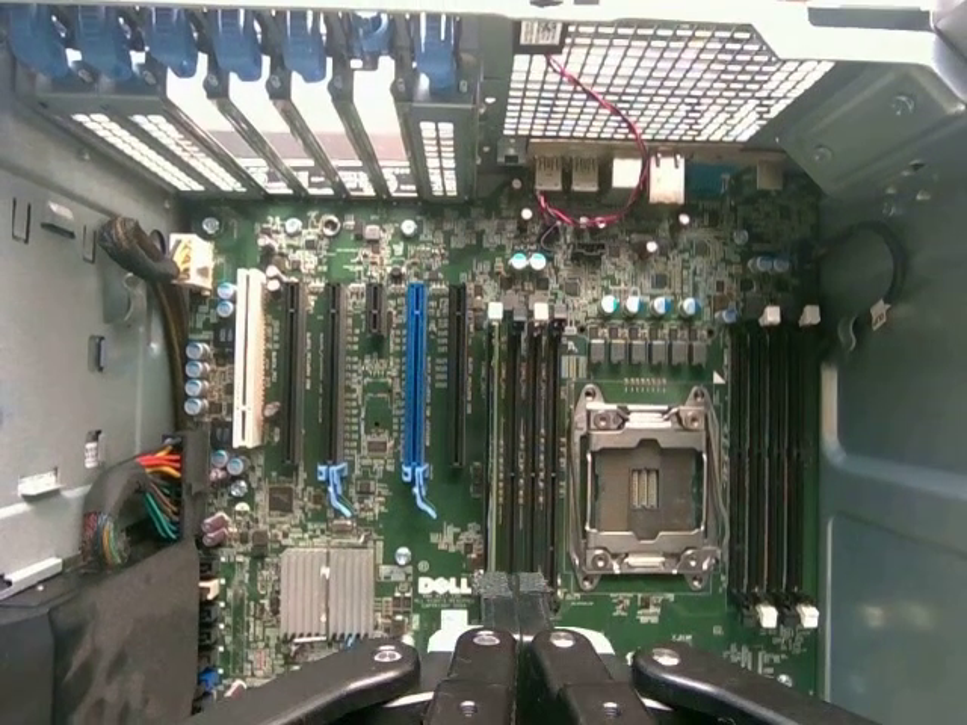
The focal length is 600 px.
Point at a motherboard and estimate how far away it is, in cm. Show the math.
Location: (447, 396)
Endpoints: (212, 434), (815, 431)
Apparent span = √((815 − 212)² + (434 − 431)²) = 603 px
Real span ≈ 30.8 cm
Depth = focal length × real span ÷ apparent span = 600 × 30.8 ÷ 603 = 30.6 cm
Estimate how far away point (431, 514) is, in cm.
28.5
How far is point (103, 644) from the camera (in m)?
0.203
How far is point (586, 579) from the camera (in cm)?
30.4
